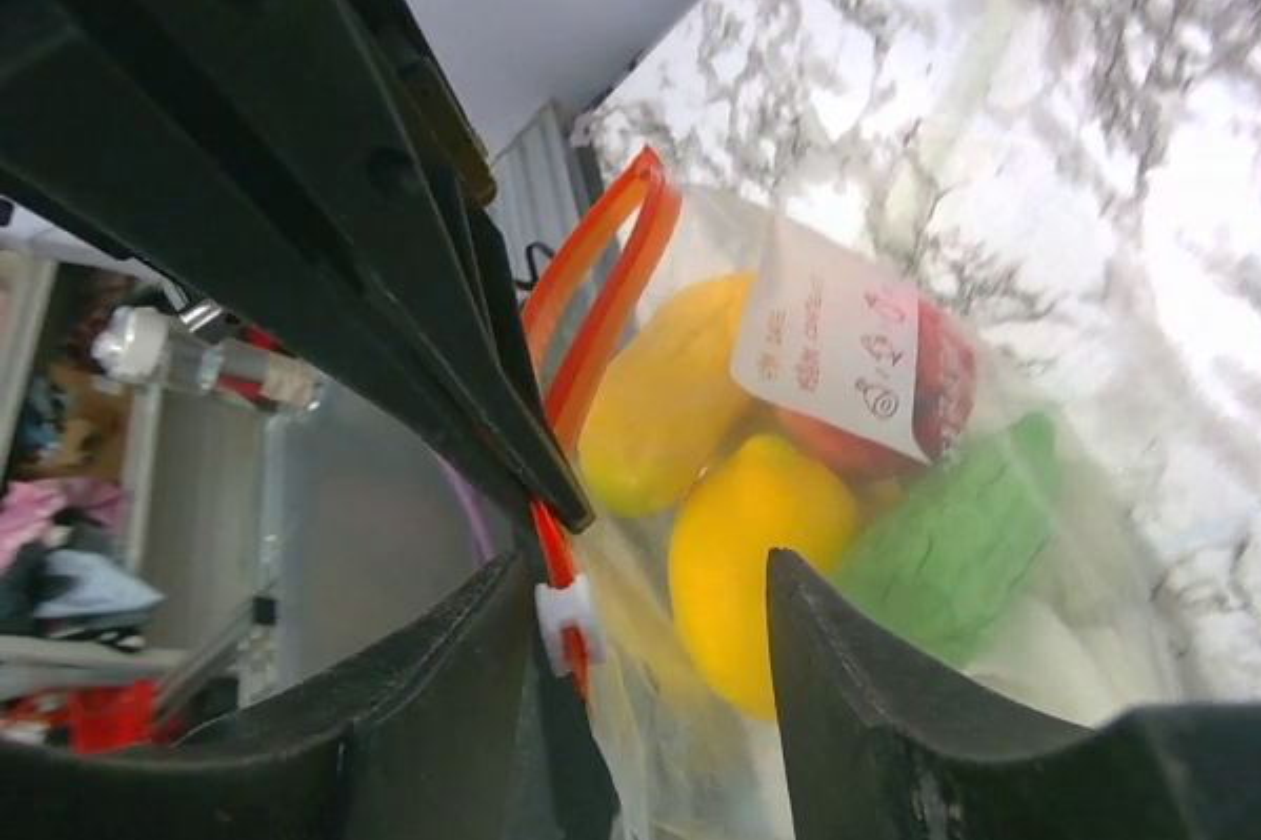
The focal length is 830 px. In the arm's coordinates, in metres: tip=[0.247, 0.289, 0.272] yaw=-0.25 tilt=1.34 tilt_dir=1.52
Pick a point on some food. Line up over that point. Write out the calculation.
Food: pixel (937, 567)
Going straight down, the gripper lands at: (1079, 685)
Gap right in the picture: about 0.008 m, ignoring height (the point only appears left of the landing spot because of the viewpoint)
Gap up in the picture: about 0.020 m
Picture right, in the arm's axes = (cos(yaw), sin(yaw)) = (cos(-0.25), sin(-0.25)) = (0.969, -0.247)
Picture up, in the arm's axes = (-sin(yaw), cos(yaw)) = (0.247, 0.969)
Move = gap right * picture right + gap up * picture up = 0.008 * (0.969, -0.247) + 0.020 * (0.247, 0.969) = (0.013, 0.017) m
Goal = tip + move = (0.247, 0.289) + (0.013, 0.017) = (0.260, 0.306) m
Length of the move = sqrt(0.013^2 + 0.017^2) = 0.021 m
Lined up before moving (within 0.02 m)? 0.021 >= 0.02, so no
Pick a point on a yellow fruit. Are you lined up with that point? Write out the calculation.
Yellow fruit: pixel (712, 596)
Going straight down, the gripper lands at: (1079, 685)
Gap right in the picture: about -0.051 m
Gap up in the picture: about 0.016 m
Picture right, in the arm's axes = (cos(yaw), sin(yaw)) = (cos(-0.25), sin(-0.25)) = (0.969, -0.247)
Picture up, in the arm's axes = (-sin(yaw), cos(yaw)) = (0.247, 0.969)
Move = gap right * picture right + gap up * picture up = -0.051 * (0.969, -0.247) + 0.016 * (0.247, 0.969) = (-0.045, 0.028) m
Goal = tip + move = (0.247, 0.289) + (-0.045, 0.028) = (0.202, 0.317) m
Length of the move = sqrt((-0.045)^2 + 0.028^2) = 0.053 m
Lined up (within 0.02 m)? 0.053 >= 0.02, so no
